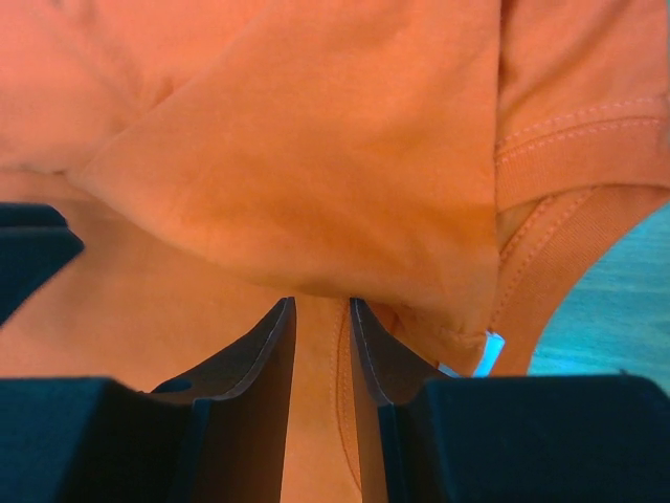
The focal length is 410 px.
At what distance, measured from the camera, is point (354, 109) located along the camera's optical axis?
0.495 feet

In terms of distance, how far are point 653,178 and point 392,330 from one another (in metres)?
0.105

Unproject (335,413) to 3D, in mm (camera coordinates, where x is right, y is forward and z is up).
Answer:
(-1, 190, -74)

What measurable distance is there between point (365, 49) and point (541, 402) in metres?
0.145

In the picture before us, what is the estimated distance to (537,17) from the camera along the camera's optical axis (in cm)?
13.9

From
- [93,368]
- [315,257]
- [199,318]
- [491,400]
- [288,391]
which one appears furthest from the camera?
[93,368]

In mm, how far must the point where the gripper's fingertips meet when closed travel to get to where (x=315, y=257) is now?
18

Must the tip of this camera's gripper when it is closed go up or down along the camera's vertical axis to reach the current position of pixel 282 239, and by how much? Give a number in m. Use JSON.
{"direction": "up", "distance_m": 0.025}

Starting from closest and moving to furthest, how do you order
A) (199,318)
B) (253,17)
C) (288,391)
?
(288,391) < (253,17) < (199,318)

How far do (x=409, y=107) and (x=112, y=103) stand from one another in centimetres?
15.0

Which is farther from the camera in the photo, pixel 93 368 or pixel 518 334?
pixel 93 368

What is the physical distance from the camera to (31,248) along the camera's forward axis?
0.157 metres

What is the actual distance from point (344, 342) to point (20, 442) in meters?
0.156

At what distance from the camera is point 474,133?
143 millimetres

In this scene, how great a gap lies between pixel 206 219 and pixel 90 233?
10.1 centimetres

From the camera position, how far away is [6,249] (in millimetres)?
149

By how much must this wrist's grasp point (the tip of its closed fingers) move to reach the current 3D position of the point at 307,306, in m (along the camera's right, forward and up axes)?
(-0.008, 0.037, -0.004)

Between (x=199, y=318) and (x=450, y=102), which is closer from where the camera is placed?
(x=450, y=102)

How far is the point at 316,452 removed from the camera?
0.643 feet

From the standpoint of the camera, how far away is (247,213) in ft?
0.513

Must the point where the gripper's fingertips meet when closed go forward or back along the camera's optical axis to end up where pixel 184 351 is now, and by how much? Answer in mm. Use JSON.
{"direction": "forward", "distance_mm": 62}

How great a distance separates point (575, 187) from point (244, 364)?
125mm

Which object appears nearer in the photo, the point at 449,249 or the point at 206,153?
the point at 449,249

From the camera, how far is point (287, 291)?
18.8 centimetres

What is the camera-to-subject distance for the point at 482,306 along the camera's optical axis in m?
0.141

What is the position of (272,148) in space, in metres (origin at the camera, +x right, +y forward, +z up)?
(-0.025, 0.160, 0.041)

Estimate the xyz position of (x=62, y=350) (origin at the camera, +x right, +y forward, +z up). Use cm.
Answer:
(-16.0, 23.6, -5.6)
